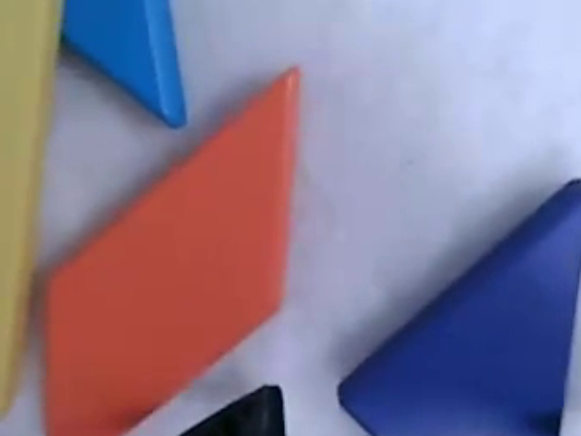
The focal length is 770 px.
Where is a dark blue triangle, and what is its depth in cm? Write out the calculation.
Location: (489, 385)
Opposite edges: (366, 359), (565, 386)
Size in pixels = sqrt((565 - 366)^2 + (386 - 359)^2) = 201 px
True size ≈ 3.2 cm
Distance from the camera = focal length * true size / size in pixels = 770 * 3.2 / 201 = 12.3 cm
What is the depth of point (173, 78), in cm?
11.3
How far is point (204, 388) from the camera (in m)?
0.130
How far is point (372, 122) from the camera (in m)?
0.118
